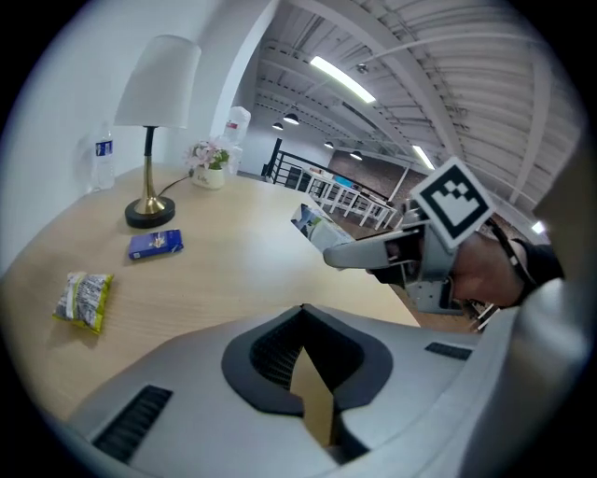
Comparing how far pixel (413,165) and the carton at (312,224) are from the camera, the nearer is the carton at (312,224).
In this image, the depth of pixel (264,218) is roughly 43 cm.
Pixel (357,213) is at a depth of 453 cm.
